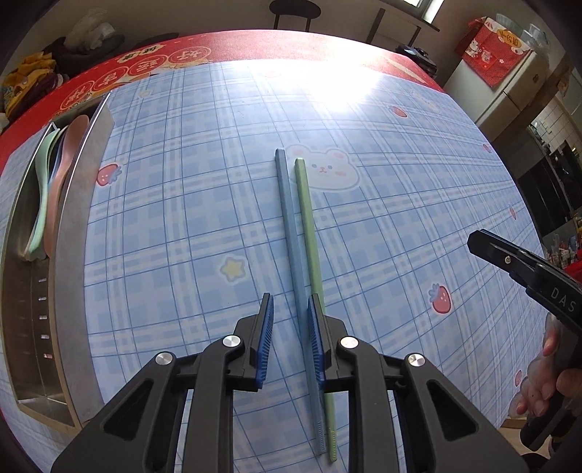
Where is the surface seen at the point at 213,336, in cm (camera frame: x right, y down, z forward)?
(-4.4, 5.5, 11.7)

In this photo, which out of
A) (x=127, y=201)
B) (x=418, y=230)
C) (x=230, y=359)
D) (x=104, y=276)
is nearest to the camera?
(x=230, y=359)

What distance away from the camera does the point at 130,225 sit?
0.428 feet

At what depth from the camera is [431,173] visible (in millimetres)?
207

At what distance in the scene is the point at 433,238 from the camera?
17.2 centimetres

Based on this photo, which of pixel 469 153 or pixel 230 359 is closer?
pixel 230 359

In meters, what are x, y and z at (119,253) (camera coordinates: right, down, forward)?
(-0.117, 0.008, 0.122)

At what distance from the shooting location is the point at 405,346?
13.2cm

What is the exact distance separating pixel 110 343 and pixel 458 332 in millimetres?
268

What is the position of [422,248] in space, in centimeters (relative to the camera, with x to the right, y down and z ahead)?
(11.3, 0.6, 16.6)

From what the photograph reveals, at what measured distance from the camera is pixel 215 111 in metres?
0.18

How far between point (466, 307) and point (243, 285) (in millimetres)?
196

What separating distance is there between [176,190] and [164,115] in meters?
0.10

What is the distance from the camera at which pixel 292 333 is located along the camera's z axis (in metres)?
0.12

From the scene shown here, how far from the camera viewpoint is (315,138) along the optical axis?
190mm

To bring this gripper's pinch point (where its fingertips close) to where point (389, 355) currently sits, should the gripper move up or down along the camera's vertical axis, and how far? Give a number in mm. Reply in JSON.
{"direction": "down", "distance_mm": 43}

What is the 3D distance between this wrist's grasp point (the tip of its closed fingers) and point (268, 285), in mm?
15

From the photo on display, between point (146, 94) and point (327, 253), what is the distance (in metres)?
0.28

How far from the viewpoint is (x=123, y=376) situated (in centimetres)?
9.3

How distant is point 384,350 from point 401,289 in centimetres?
4.7

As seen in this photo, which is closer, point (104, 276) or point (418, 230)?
point (104, 276)

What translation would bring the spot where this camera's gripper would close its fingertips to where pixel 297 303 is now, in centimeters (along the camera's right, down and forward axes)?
(0.5, 0.3, 0.1)

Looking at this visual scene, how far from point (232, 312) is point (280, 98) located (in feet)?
0.70

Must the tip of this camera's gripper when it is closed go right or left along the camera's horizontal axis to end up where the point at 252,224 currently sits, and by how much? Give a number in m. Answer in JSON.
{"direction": "left", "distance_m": 0.024}

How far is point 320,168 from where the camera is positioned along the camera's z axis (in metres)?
0.18

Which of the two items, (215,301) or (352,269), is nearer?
(215,301)

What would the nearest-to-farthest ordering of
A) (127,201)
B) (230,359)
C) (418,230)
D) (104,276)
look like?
1. (230,359)
2. (104,276)
3. (127,201)
4. (418,230)
